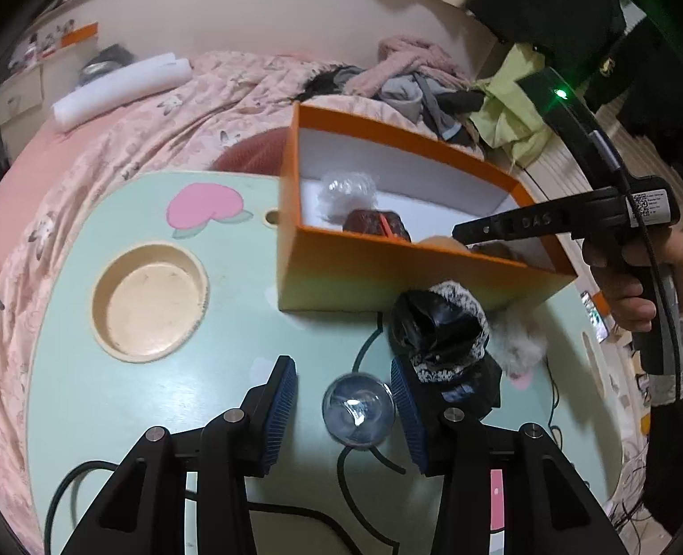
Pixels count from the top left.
Q: quick check: the spot at pixel column 236, row 229 or the spot at pixel column 508, row 155 closer to cam?
A: spot at pixel column 236, row 229
Q: does the spot at pixel column 367, row 95 exceed 160 centimeters in distance from the camera
A: No.
Q: Identify the one closer to the camera: the spot at pixel column 190, row 407 or the spot at pixel column 534, row 247.
A: spot at pixel column 190, row 407
